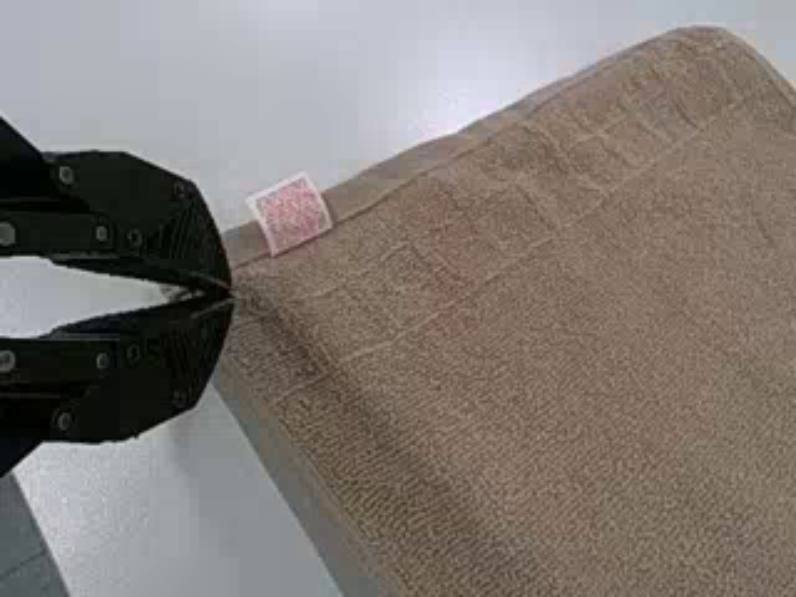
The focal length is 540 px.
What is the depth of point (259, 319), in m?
0.204
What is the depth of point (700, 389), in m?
0.221
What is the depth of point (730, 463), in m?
0.207
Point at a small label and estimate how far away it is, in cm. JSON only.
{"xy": [292, 215], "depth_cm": 22.7}
